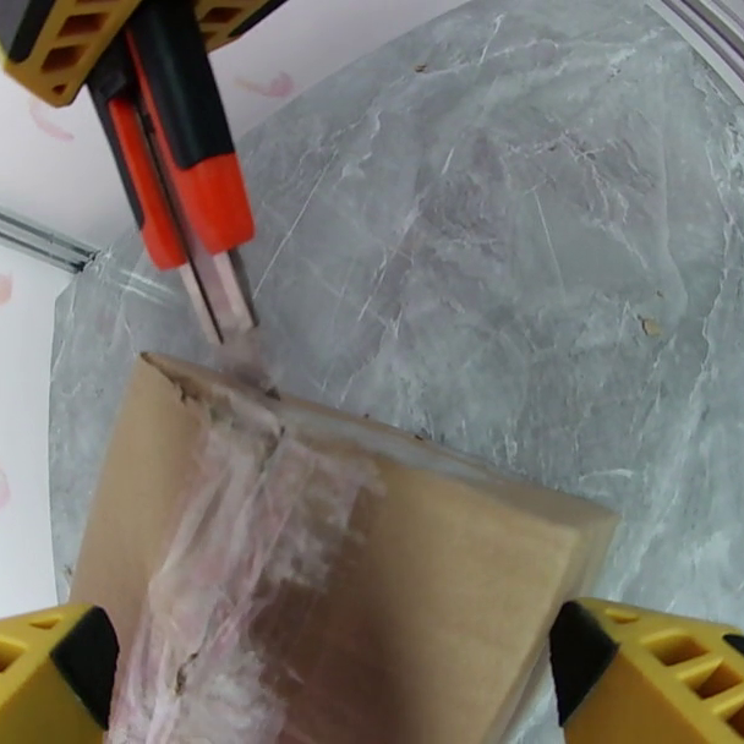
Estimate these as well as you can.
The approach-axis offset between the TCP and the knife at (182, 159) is 0.05m.
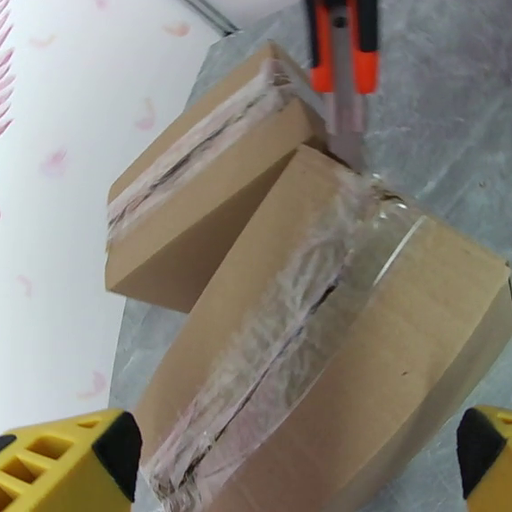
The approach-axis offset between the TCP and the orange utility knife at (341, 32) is 0.11m.
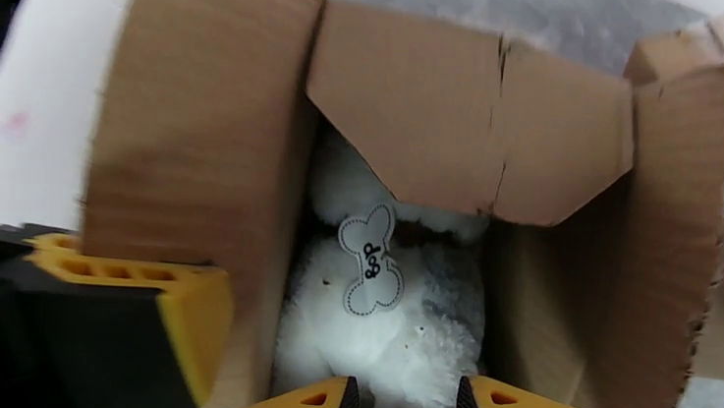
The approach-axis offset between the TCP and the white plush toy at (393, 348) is 0.06m.
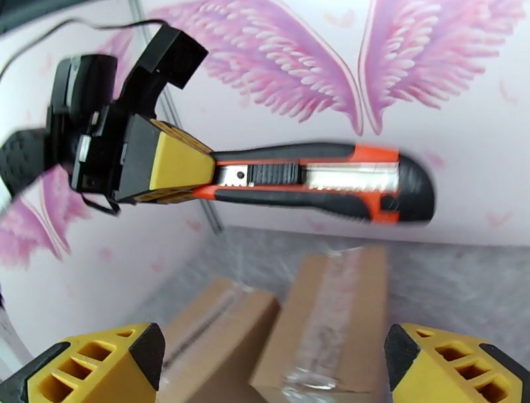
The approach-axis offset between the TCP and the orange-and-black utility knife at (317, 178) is 0.08m.
